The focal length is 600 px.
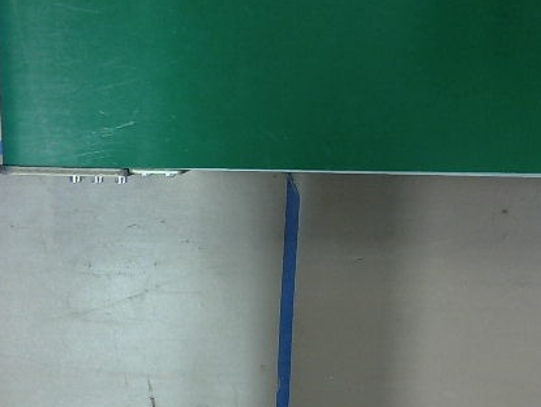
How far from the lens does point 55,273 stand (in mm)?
452

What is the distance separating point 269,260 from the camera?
1.495 feet

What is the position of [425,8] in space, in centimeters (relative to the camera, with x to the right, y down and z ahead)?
(9.3, -11.6, 37.0)

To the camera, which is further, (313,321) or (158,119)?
(313,321)

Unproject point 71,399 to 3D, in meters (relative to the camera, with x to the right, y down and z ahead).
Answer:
(-0.156, 0.153, 0.463)

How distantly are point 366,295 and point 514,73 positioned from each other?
188 mm

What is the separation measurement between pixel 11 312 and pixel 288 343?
213 millimetres

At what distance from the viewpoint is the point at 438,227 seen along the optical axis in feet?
1.50

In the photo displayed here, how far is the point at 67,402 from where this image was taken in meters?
0.46

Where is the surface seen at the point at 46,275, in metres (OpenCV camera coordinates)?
(-0.169, 0.055, 0.452)

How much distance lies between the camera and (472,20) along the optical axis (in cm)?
37.1

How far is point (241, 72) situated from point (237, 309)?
0.18m

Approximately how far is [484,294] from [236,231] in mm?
196

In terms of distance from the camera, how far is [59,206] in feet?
1.46

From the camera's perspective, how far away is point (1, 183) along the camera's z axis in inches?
17.43

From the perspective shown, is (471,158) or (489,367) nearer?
(471,158)

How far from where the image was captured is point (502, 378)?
0.47 metres

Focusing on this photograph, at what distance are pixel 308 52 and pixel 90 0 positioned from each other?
13.2 centimetres

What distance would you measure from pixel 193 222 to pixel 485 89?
0.22 meters

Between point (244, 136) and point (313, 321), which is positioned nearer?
point (244, 136)

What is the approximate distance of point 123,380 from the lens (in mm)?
463
